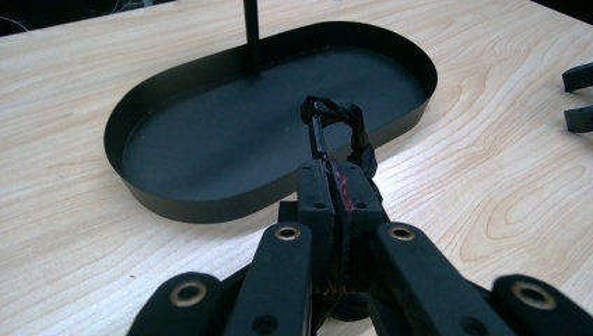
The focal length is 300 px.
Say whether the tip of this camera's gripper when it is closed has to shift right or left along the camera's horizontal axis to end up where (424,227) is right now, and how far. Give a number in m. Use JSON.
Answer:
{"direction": "right", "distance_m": 0.081}

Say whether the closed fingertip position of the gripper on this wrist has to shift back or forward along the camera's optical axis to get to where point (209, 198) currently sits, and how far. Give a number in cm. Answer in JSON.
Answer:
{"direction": "forward", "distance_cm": 10.9}

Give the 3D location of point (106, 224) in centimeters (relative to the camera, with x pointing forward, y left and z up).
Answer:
(20.7, 13.0, -3.9)

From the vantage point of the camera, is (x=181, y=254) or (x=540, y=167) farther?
(x=540, y=167)

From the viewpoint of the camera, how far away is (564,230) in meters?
0.217

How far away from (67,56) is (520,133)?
1.528ft

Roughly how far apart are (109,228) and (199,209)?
0.221 ft

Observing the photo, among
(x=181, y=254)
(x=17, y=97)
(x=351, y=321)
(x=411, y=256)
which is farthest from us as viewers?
(x=17, y=97)

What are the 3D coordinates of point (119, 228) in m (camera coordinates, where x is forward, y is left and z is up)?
(0.205, 0.121, -0.041)

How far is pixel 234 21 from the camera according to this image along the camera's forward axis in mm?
388

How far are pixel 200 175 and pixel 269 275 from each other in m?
0.189

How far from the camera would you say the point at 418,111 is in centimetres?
25.6

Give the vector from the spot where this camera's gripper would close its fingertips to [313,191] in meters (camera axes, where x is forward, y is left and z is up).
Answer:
(-0.026, 0.005, 0.001)

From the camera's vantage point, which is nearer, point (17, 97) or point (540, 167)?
point (540, 167)

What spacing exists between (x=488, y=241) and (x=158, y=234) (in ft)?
0.744

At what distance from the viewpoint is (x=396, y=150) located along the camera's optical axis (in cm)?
25.9

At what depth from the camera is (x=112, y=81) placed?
0.993 ft

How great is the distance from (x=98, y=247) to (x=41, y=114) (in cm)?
16.0

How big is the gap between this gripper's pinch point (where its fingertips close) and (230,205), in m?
0.100

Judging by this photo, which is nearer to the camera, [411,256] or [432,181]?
[411,256]

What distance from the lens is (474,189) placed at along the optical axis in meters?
0.236

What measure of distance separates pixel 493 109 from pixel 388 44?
0.126 metres

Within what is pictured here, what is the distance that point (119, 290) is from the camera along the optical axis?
7.13 inches

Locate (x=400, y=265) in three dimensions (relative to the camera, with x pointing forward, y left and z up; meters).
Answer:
(0.061, -0.021, -0.020)

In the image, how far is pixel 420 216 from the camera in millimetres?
220

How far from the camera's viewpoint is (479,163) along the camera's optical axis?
253 mm

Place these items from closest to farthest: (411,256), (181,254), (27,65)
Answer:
1. (411,256)
2. (181,254)
3. (27,65)
